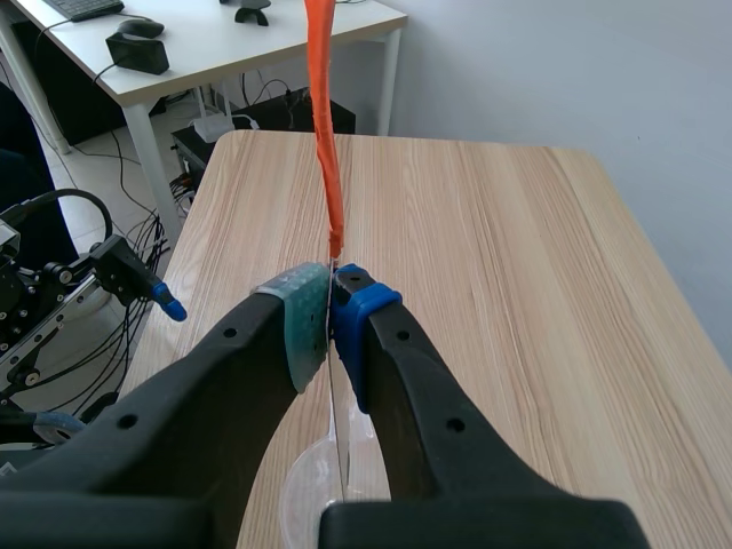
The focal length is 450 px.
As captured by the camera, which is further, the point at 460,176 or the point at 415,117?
the point at 415,117

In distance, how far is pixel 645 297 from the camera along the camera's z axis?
1.713 ft

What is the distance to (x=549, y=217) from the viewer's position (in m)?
0.61

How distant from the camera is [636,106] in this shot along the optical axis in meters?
0.85

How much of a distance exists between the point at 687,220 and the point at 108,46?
1.12 metres

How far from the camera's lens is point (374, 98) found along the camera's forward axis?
1.35 meters

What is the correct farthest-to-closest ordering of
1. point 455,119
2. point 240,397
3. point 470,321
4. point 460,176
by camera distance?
point 455,119
point 460,176
point 470,321
point 240,397

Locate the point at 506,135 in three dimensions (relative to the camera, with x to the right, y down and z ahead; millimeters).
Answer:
(331, -341, 1112)

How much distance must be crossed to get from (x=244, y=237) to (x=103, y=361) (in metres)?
0.86

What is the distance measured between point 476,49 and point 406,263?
30.46 inches

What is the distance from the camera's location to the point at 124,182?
1668mm

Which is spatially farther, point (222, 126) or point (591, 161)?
point (222, 126)

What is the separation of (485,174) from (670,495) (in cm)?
45.8

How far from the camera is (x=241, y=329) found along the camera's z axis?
0.292 ft

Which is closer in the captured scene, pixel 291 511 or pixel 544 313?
pixel 291 511

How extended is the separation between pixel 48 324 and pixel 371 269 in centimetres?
31.5

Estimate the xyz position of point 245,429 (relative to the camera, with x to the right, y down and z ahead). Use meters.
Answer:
(-0.025, 0.031, 0.087)

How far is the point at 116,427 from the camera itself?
0.06m

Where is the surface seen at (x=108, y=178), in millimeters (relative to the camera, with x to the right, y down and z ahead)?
(-1002, -352, 1674)

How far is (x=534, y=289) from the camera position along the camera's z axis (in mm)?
522

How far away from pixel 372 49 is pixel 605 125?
0.67m

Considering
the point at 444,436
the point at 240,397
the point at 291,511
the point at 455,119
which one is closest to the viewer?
the point at 444,436

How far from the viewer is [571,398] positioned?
1.406 ft
